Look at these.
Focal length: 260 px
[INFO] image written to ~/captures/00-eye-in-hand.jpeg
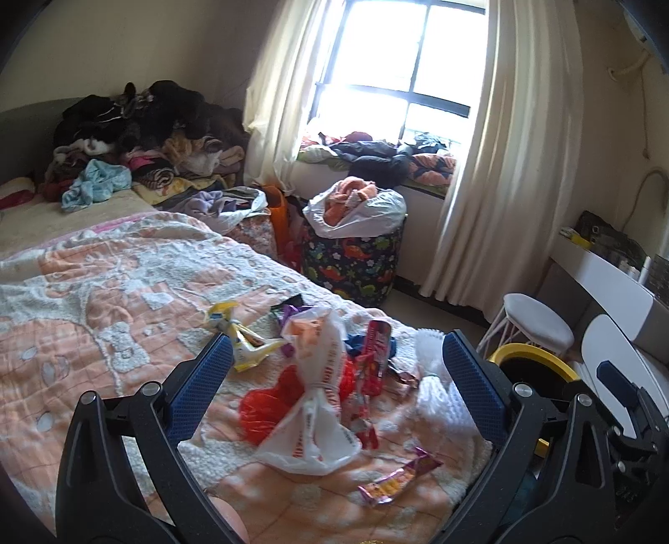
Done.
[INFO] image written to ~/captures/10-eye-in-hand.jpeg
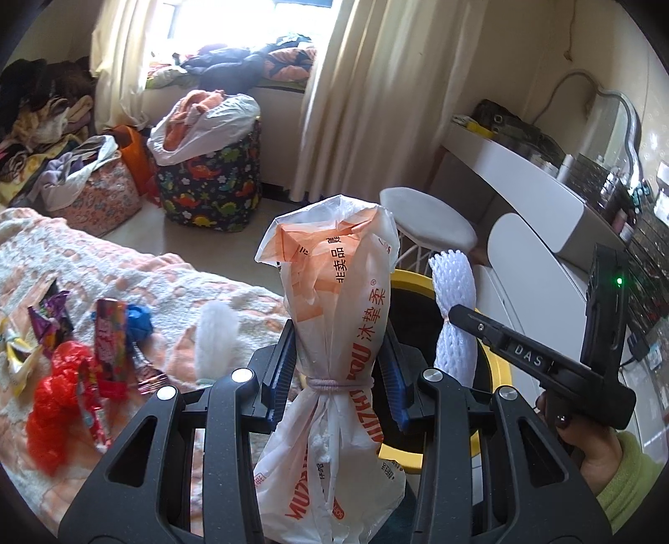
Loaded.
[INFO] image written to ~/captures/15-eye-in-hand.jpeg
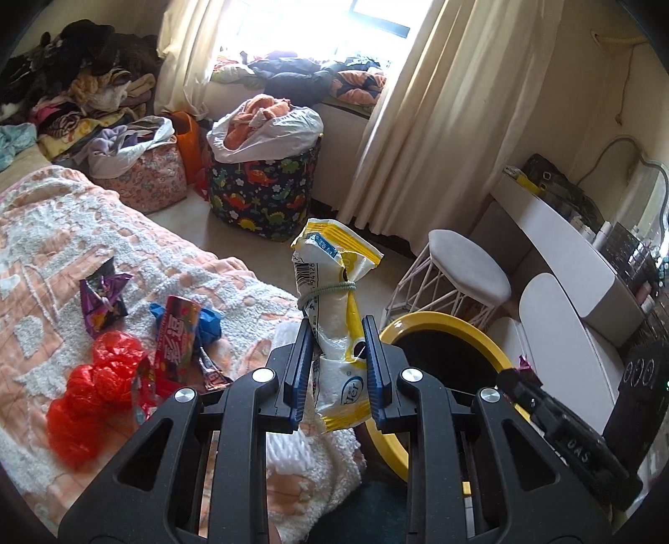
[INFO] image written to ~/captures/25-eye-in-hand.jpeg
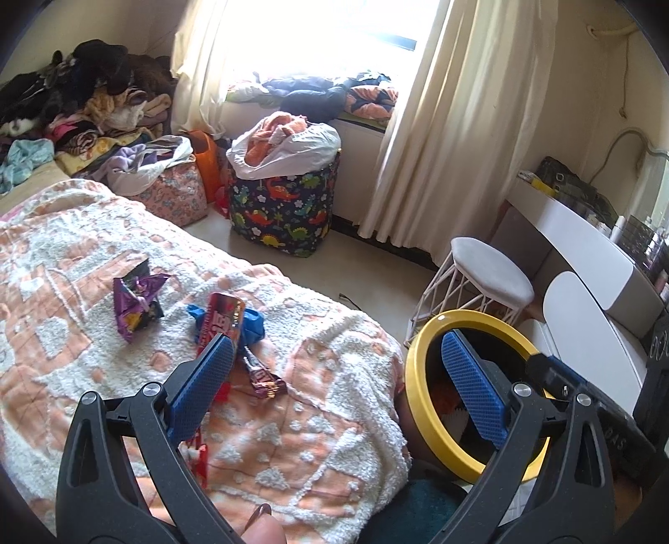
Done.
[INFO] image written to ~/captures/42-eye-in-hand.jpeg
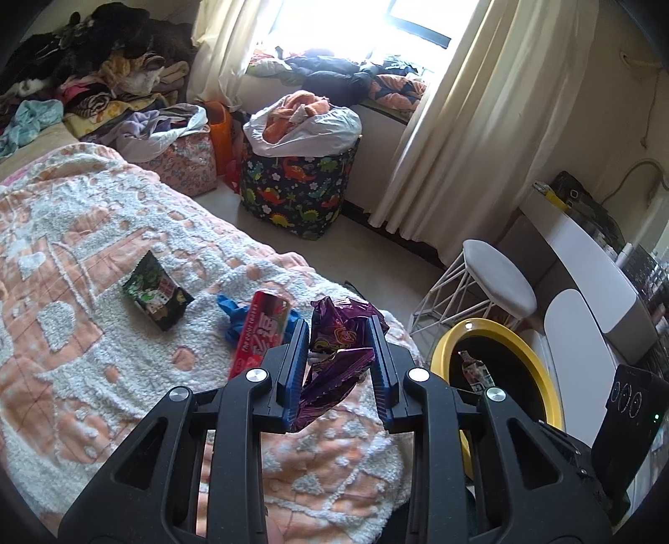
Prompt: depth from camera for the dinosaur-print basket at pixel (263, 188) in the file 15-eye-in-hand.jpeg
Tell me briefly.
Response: The dinosaur-print basket at pixel (263, 188) in the file 15-eye-in-hand.jpeg sits about 998 mm away.

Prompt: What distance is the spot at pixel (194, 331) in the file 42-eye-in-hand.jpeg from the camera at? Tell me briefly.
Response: It's roughly 208 mm from the lens.

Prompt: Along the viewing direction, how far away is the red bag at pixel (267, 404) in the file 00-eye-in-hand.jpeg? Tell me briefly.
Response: It's 213 mm away.

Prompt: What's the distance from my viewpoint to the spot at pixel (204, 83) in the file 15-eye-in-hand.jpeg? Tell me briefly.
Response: Looks like 1101 mm.

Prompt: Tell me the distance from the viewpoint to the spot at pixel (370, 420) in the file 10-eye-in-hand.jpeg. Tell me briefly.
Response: Close to 93 mm.

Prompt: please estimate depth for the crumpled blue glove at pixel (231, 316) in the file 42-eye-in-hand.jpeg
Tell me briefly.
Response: Roughly 211 mm from the viewpoint.

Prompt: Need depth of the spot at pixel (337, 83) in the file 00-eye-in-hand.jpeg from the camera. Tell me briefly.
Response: I'd say 2090 mm.

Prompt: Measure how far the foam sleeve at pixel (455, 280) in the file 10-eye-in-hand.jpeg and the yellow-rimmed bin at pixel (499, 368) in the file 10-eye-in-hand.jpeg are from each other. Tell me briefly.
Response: Roughly 165 mm.

